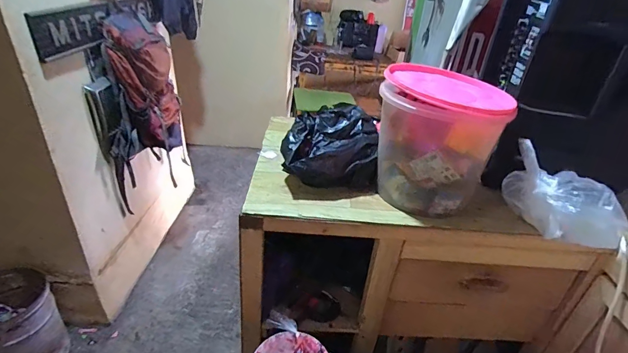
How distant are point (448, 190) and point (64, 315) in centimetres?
175.0

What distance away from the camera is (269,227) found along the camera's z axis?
725mm

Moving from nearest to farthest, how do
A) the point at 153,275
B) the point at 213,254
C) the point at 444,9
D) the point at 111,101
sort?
1. the point at 444,9
2. the point at 111,101
3. the point at 153,275
4. the point at 213,254

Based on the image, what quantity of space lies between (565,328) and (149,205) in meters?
1.96

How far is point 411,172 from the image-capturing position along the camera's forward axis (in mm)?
713

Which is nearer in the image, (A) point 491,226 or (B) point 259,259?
(B) point 259,259

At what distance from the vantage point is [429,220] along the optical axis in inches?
29.11

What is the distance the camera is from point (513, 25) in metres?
0.85

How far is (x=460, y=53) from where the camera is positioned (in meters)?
1.27

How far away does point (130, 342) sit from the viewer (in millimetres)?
1642

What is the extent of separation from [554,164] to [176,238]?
204.1 centimetres

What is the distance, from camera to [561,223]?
2.199ft

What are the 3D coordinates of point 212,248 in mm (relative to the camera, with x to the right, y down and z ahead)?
(-609, 435, 2184)

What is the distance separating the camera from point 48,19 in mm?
1241

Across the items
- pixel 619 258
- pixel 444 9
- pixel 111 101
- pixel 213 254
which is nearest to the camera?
pixel 619 258

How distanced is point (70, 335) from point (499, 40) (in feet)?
6.56

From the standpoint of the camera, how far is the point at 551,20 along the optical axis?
26.98 inches

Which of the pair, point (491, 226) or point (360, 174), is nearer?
point (360, 174)

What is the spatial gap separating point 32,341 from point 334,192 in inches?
55.28

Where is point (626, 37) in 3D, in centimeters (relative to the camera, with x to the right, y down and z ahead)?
(57.0, -25.3, 64.9)

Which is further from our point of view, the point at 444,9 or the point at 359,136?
the point at 444,9

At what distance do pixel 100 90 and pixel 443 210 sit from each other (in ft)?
4.66

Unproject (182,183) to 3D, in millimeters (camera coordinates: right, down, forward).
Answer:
(-839, 50, 2320)
